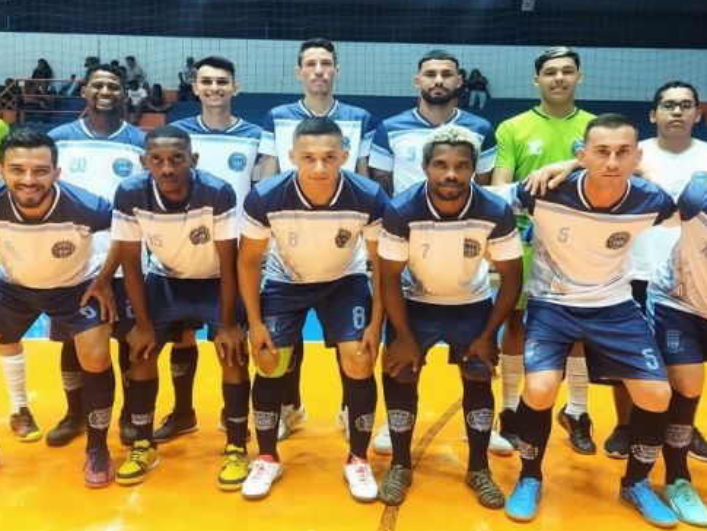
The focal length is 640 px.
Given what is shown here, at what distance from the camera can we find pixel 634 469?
3.01 metres

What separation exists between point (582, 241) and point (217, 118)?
7.33 ft

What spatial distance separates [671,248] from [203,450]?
2797 millimetres

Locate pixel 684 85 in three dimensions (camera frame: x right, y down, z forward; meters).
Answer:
(1.76, -0.96, 3.39)

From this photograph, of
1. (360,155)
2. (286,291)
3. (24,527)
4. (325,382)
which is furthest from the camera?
(325,382)

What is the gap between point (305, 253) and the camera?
313 cm

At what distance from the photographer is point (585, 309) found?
3.01 meters

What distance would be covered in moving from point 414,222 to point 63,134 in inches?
86.8

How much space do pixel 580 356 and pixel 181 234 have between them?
239cm

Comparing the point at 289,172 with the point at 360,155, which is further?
the point at 360,155

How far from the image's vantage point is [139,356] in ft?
10.7

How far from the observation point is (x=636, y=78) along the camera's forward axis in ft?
52.0

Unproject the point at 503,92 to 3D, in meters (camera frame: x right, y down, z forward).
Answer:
(3.72, -4.29, 15.82)

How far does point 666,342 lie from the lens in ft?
10.1

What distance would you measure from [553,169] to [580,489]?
156 centimetres

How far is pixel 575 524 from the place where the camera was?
2.84 metres

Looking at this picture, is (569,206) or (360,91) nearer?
(569,206)

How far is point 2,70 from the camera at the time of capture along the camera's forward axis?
1532 cm

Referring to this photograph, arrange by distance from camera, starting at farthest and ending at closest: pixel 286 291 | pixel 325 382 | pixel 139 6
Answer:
pixel 139 6
pixel 325 382
pixel 286 291

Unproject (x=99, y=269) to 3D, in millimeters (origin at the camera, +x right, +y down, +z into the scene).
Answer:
(-1310, 17, 3321)

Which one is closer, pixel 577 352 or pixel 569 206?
pixel 569 206

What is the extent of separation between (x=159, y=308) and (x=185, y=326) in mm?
188

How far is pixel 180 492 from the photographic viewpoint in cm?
309
